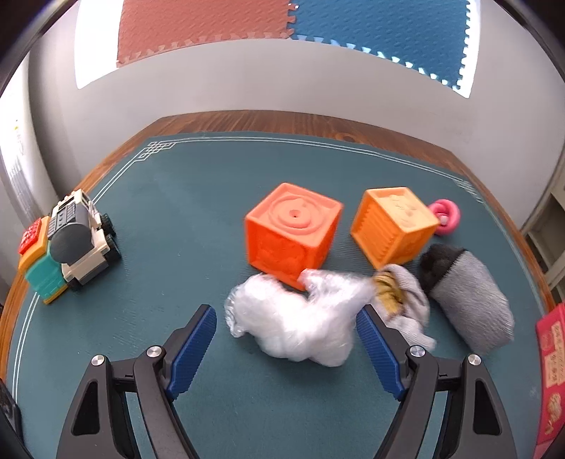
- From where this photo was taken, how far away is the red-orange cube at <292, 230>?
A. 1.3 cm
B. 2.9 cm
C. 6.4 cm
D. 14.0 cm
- D.
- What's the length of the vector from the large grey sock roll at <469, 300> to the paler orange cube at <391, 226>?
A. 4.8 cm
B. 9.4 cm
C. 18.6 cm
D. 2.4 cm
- B.
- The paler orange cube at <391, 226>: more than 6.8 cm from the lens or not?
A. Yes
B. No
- A.
